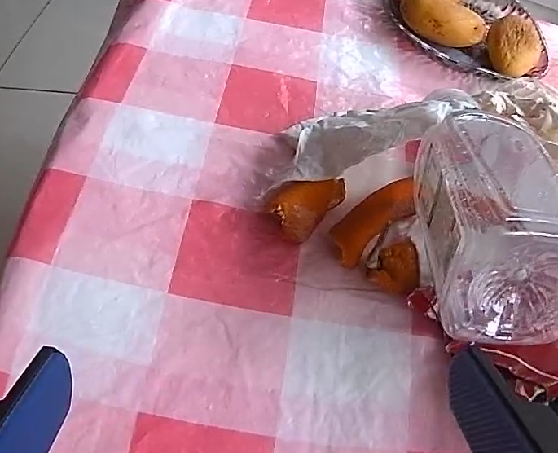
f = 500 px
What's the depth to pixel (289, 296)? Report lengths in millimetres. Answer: The camera is 215 mm from pixel (289, 296).
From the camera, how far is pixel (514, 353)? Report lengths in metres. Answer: Its depth is about 0.186 m.
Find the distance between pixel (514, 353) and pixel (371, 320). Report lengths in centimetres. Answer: Looks like 6.4 cm.
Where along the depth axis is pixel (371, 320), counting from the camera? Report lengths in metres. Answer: I'd estimate 0.215 m.
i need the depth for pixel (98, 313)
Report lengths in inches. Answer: 7.7 in.
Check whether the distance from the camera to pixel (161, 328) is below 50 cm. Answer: Yes
